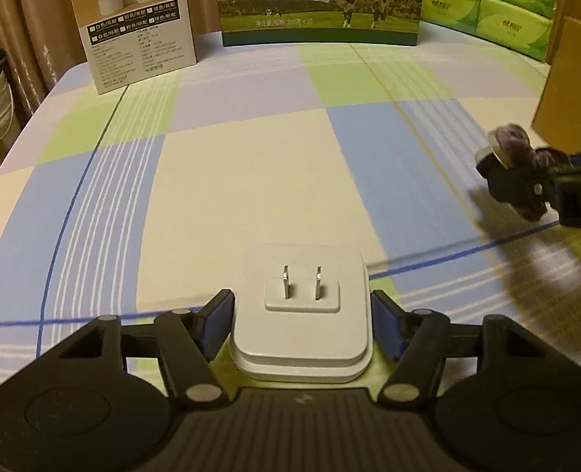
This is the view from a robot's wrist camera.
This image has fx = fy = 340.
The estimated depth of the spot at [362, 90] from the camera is 31 centimetres.
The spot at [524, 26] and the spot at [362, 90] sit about 36 centimetres from each other.
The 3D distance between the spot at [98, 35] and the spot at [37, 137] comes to 13 centimetres.
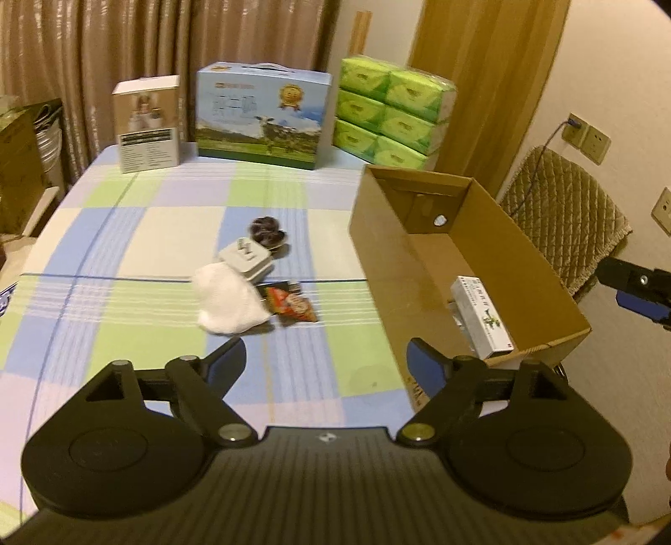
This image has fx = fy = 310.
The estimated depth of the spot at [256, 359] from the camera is 33 centimetres.
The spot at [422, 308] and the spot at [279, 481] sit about 27 centimetres from each other.
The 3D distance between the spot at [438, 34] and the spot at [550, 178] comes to 51 centimetres.
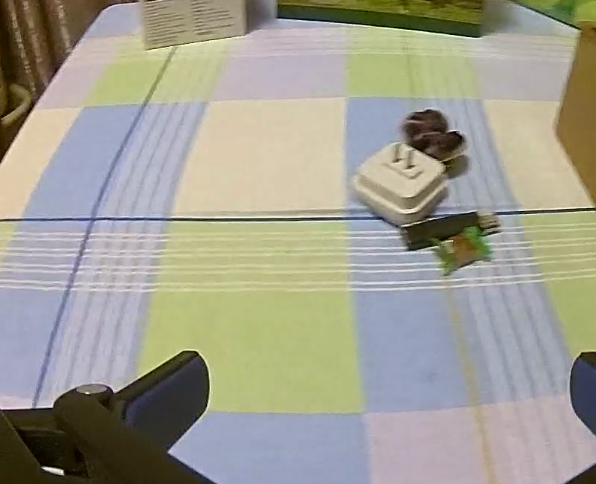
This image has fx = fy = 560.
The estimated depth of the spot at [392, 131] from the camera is 52 centimetres.
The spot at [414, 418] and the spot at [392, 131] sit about 29 centimetres from each other.
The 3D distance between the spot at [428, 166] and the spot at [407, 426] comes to 22 centimetres.
